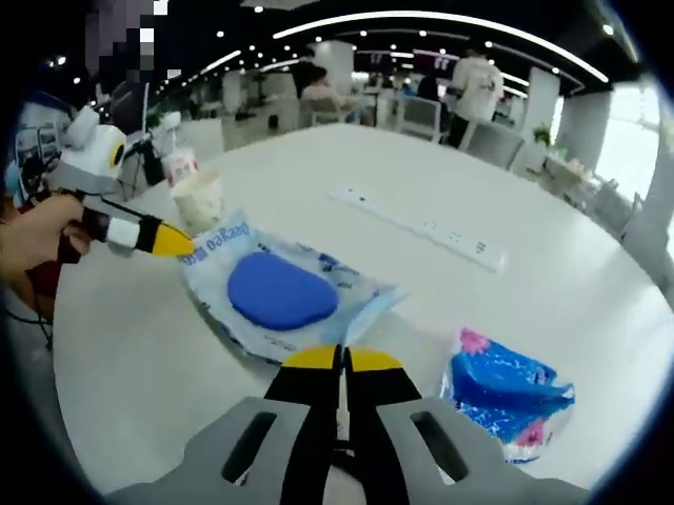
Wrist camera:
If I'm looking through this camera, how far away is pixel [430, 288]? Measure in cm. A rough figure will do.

around 21 centimetres

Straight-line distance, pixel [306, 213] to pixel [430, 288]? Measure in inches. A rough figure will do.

around 8 inches

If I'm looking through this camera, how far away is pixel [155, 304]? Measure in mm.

around 179 millimetres

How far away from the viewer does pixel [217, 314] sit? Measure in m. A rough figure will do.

around 0.16 metres

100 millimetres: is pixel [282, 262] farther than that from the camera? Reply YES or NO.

YES

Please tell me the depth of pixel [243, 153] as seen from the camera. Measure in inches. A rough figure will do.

around 22 inches

